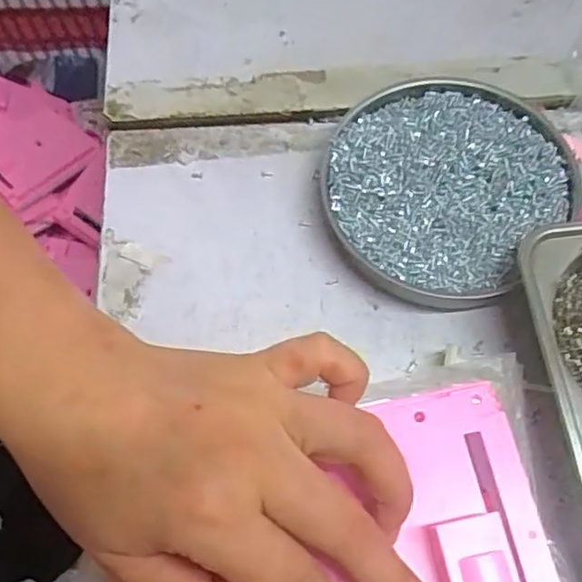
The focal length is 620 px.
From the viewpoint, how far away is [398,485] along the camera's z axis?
0.21 metres

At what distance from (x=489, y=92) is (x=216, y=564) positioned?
29.6 centimetres

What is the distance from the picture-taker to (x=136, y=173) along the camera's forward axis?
1.204 ft

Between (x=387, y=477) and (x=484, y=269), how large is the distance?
14.4cm

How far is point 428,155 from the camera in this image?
0.34m

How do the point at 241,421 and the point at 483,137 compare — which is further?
the point at 483,137

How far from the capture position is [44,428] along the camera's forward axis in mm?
203

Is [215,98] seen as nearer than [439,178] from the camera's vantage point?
No

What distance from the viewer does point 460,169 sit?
0.34 metres

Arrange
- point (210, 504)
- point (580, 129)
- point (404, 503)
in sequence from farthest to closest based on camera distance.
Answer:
point (580, 129) > point (404, 503) > point (210, 504)

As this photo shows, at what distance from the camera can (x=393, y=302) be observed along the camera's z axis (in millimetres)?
327

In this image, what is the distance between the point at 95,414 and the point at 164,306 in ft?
0.45

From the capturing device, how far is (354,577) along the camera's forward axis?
0.644 feet

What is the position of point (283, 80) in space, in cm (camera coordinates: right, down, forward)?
(-0.4, -12.8, 38.5)

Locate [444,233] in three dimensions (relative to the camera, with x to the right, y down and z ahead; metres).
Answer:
(0.081, -0.030, 0.325)

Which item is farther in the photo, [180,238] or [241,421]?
[180,238]

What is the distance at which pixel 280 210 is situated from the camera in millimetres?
353

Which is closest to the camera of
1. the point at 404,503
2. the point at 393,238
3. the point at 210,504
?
the point at 210,504

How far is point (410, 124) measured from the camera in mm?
348

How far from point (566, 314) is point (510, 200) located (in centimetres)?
7.9

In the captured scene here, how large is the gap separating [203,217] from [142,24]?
0.510 ft

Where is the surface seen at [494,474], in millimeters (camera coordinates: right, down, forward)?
(81, 73, 237)

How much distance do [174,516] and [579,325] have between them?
0.650ft
